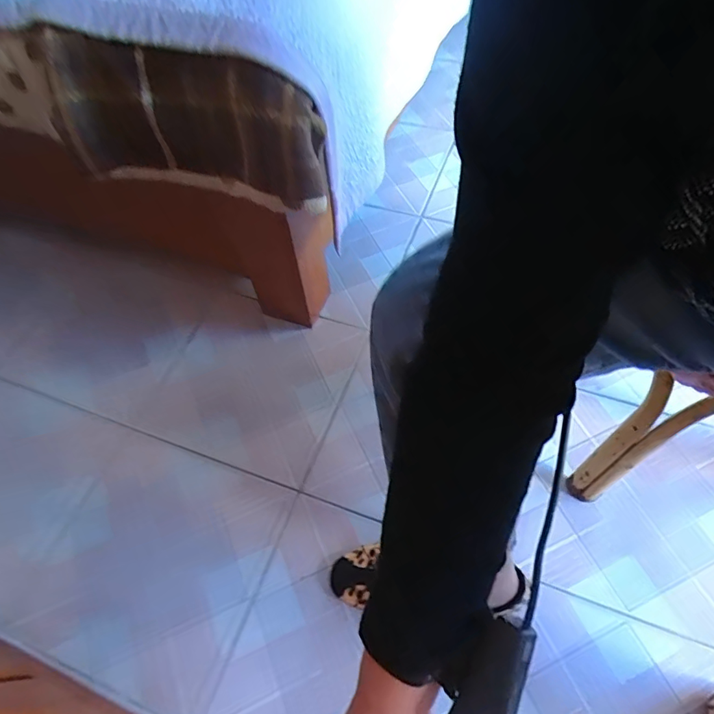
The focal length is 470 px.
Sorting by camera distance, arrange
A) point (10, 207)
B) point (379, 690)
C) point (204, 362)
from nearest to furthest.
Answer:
point (379, 690)
point (204, 362)
point (10, 207)

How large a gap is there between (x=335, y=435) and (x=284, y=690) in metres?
0.331

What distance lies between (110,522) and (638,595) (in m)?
0.719

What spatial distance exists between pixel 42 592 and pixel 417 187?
3.150 feet

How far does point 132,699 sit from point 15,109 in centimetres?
76.0

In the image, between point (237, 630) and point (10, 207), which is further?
point (10, 207)

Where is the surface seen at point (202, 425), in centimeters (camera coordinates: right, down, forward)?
(-24.3, 10.8, 74.5)

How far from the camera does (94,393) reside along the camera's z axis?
793 millimetres

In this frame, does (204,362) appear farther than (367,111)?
Yes

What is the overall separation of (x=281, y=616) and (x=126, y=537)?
0.808ft

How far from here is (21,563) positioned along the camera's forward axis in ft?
2.095

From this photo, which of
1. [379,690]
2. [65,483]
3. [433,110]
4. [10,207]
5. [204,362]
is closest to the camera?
[379,690]

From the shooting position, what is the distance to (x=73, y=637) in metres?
0.607

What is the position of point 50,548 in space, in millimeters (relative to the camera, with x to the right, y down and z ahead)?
(-421, 263, 652)

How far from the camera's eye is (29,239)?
0.993m

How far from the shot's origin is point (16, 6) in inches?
21.93

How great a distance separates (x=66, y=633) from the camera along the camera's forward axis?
2.003 ft

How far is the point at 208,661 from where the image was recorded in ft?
1.936

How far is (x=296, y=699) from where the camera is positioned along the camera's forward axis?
571 millimetres

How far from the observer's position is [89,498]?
693mm

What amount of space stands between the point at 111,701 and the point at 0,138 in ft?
2.601

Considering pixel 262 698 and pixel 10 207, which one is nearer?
pixel 262 698

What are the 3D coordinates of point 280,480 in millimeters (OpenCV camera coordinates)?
(-114, 182, 703)
